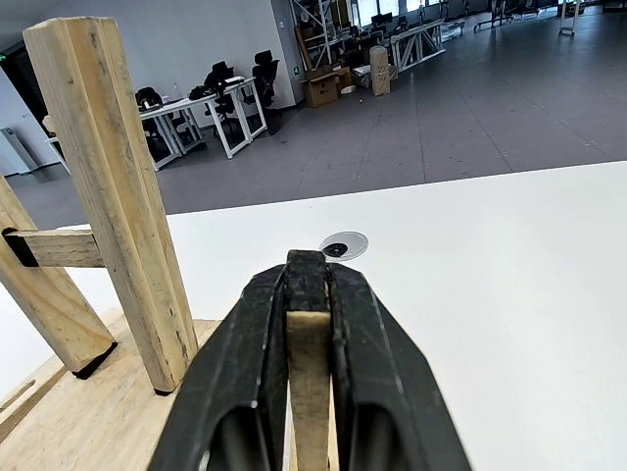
1. Give me the depth of point (77, 419). Use mm. Roughly is fine.
Point (77, 419) sits about 212 mm away.
2. From where this photo was taken, how far away is point (15, 454)? Use mm. Roughly is fine.
About 200 mm from the camera.
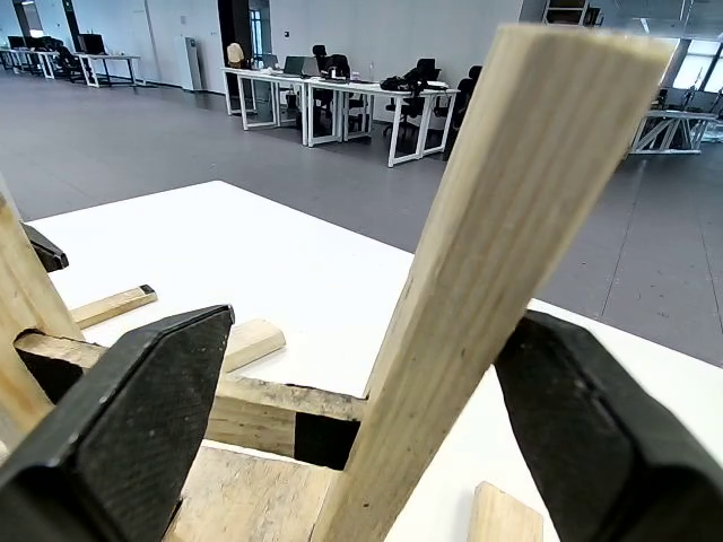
3. Give me the depth of point (533, 439). Use mm. Roughly is fine.
Point (533, 439) sits about 72 mm away.
4. From where this photo was taken, how far away is point (29, 499)? Use mm. Roughly is fine.
About 44 mm from the camera.
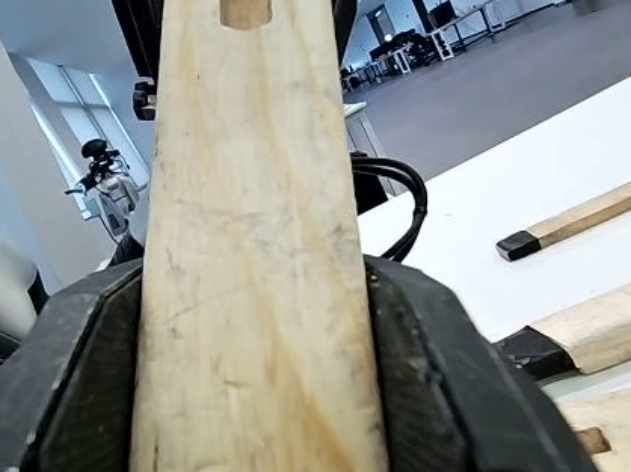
5. Give me the depth of point (535, 337). Use mm. Roughly is fine.
Point (535, 337) sits about 273 mm away.
6. From where this photo was taken, how far away is point (557, 231)? Use mm. Roughly is fine.
About 387 mm from the camera.
